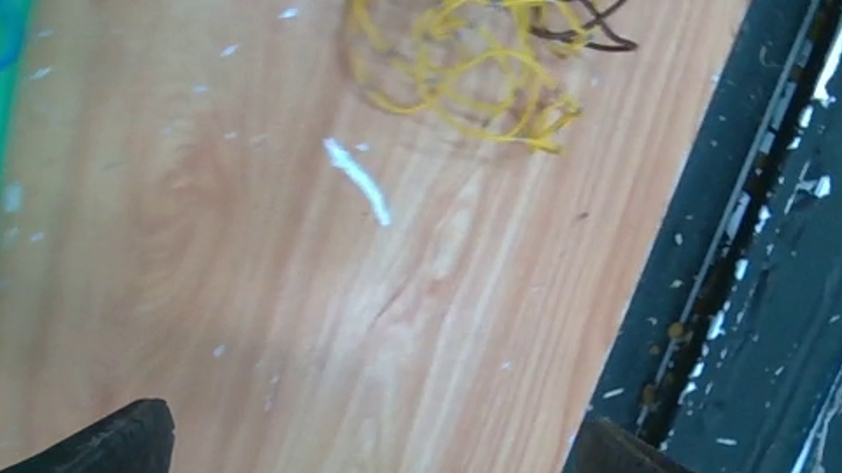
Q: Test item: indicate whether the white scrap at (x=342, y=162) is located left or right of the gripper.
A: left
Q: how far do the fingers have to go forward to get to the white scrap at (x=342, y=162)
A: 0.117 meters
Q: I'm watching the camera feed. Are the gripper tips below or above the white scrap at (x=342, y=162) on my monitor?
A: below
